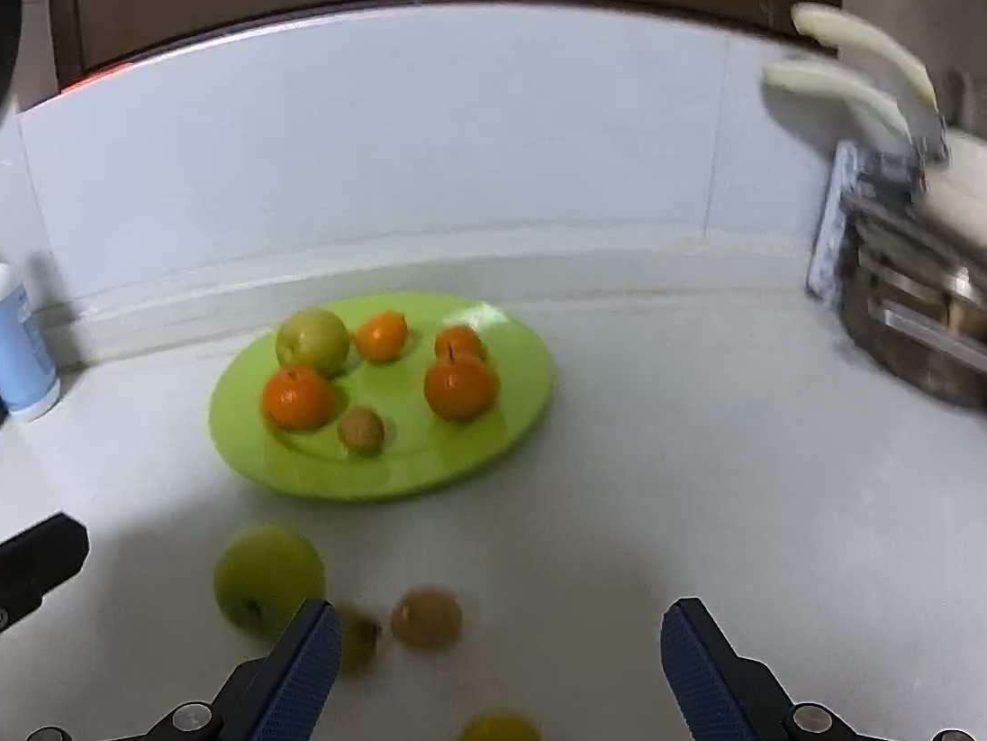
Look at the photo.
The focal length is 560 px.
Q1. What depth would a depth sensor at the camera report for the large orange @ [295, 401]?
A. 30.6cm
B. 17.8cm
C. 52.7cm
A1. A. 30.6cm

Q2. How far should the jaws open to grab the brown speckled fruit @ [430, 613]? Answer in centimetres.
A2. 2.9cm.

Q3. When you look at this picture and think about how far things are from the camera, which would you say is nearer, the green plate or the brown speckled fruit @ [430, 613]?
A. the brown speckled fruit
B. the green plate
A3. A. the brown speckled fruit

